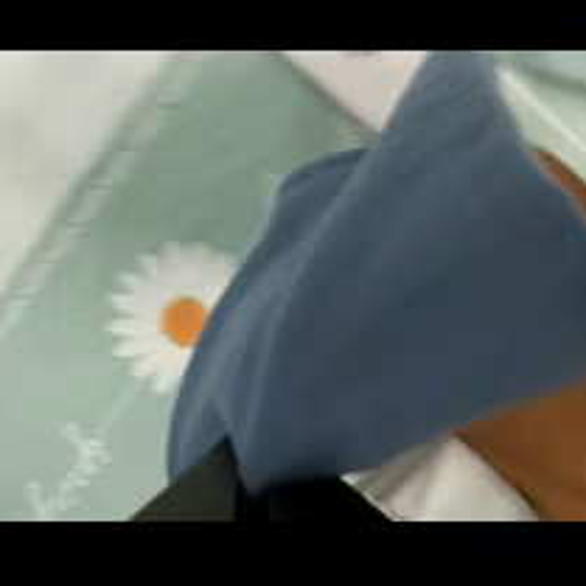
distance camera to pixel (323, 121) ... 47cm
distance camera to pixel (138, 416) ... 52cm
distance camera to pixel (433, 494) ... 48cm
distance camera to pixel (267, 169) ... 48cm
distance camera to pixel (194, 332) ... 51cm
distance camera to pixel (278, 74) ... 47cm
